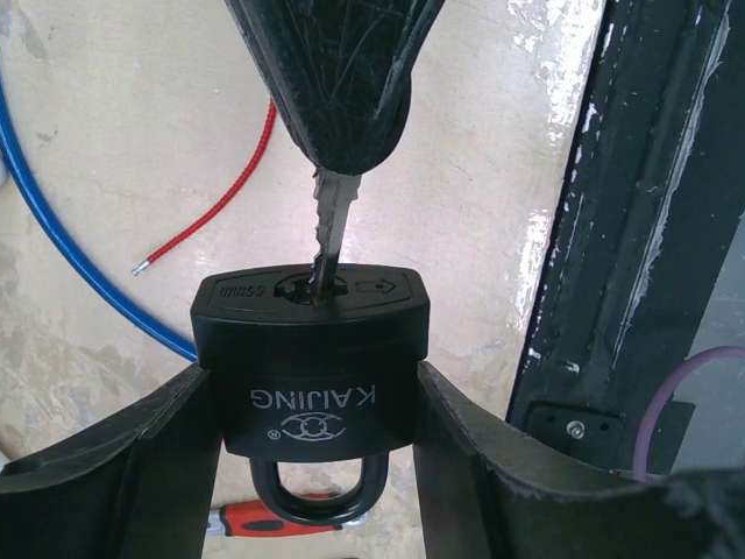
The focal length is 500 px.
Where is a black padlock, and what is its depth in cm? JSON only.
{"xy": [307, 360], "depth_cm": 11.6}
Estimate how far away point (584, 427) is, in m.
0.383
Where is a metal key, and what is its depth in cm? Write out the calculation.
Position in the image: (335, 192)
Edge pixels: (321, 299), (338, 173)
Size in the image = √((338 − 321)² + (299 − 173)²) = 127 px
Real size ≈ 3.0 cm
Depth = focal length × real size / size in the image = 500 × 3.0 / 127 = 11.8 cm
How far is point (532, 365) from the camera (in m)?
0.376
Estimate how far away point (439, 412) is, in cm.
10.1
